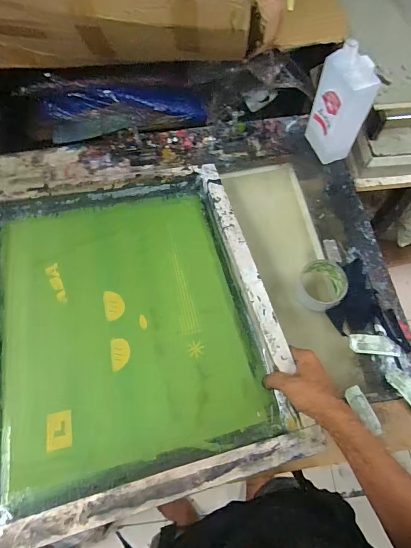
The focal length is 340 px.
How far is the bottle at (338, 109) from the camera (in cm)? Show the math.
Opposite edges: (358, 44), (316, 155)
Physical size ≈ 23.3 cm
Apparent size = √((358 - 316)² + (155 - 44)²) = 119 px
Distance from the camera = focal length · physical size / apparent size = 340 · 23.3 / 119 = 66.6 cm
